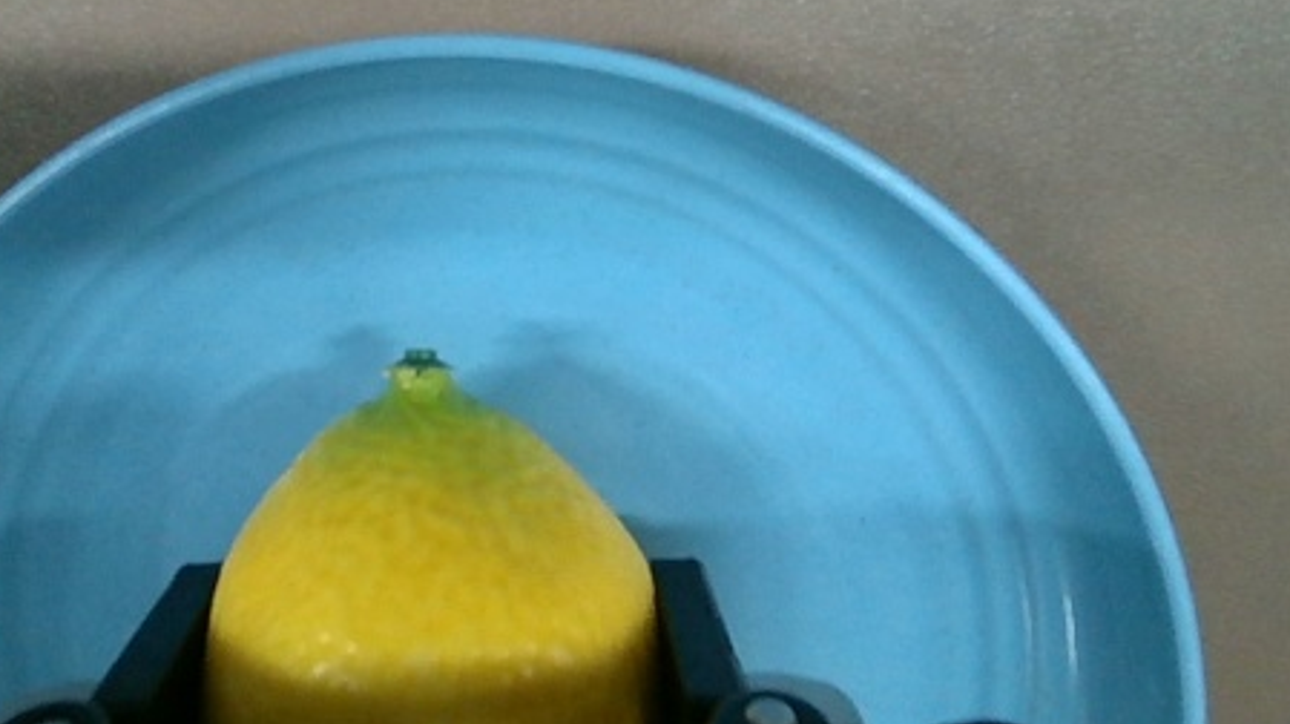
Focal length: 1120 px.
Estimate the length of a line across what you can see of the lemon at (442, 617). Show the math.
Actual span ~ 5.1 cm
Edge pixels: (211, 617), (653, 617)
Apparent span = 653 - 211 = 442 px
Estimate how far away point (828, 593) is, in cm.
16.1
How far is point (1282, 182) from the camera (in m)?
0.158
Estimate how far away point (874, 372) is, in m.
0.153
